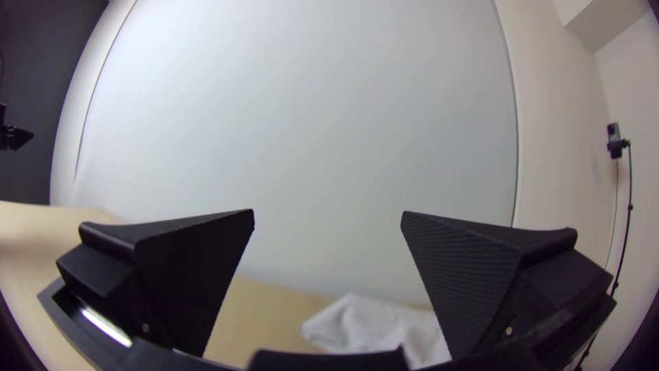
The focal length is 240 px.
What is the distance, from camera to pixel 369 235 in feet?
1.872

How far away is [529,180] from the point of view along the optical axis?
22.30 inches

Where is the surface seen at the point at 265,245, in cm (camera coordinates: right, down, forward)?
(-16.6, 23.4, 57.6)

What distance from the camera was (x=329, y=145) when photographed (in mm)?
615

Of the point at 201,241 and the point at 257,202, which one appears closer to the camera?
the point at 201,241

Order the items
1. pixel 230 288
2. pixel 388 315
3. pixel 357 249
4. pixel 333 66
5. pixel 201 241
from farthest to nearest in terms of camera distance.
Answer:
pixel 333 66 → pixel 357 249 → pixel 230 288 → pixel 388 315 → pixel 201 241

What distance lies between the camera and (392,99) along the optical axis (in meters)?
0.630

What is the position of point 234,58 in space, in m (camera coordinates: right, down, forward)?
(-0.303, -0.319, 0.671)

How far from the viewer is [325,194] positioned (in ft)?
1.948

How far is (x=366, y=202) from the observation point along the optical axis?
1.922 ft

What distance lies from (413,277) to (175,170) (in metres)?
0.760

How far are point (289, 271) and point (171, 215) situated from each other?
406 millimetres

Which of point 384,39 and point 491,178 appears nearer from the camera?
point 491,178

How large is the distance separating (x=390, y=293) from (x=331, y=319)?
0.844ft

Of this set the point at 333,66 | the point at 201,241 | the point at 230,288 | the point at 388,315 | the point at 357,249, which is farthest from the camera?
the point at 333,66

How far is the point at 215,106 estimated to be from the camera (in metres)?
0.648

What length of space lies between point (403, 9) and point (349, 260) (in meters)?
0.819

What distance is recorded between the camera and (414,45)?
660mm

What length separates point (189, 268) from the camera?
5.6cm

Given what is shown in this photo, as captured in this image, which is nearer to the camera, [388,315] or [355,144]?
[388,315]

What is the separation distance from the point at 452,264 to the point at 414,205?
555 millimetres

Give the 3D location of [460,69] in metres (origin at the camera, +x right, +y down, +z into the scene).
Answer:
(0.429, -0.284, 0.643)

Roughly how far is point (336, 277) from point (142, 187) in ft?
2.268
